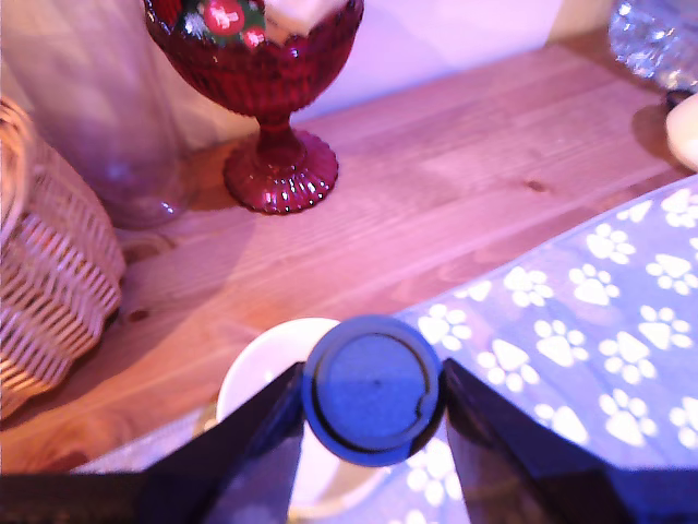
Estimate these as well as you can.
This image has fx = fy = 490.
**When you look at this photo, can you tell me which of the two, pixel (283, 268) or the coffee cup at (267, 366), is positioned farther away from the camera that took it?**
pixel (283, 268)

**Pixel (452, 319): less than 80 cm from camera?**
yes

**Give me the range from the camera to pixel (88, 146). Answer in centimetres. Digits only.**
37.2

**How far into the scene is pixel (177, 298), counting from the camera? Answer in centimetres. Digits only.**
33.4

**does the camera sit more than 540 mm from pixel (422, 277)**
no

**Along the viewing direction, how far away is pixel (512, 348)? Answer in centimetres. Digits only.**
31.2

